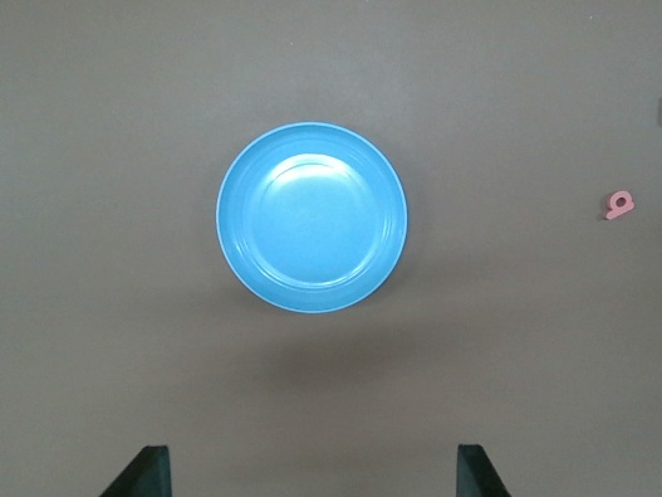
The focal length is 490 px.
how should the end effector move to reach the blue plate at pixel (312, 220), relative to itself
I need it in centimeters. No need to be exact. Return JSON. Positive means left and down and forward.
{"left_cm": 3, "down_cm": -8, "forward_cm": 36}

